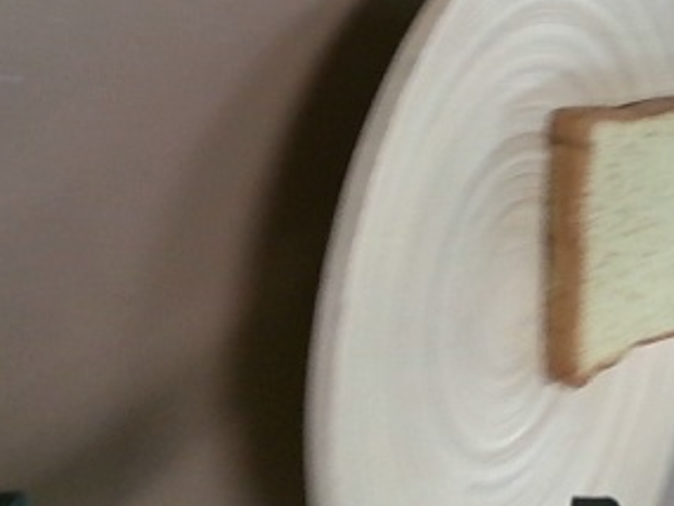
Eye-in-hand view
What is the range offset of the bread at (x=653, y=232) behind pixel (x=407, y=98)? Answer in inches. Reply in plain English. 5.5 in behind.
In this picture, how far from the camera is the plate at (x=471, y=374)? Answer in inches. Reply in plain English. The plate at (x=471, y=374) sits about 13.2 in away.
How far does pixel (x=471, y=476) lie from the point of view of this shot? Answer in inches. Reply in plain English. Pixel (x=471, y=476) sits about 13.5 in away.
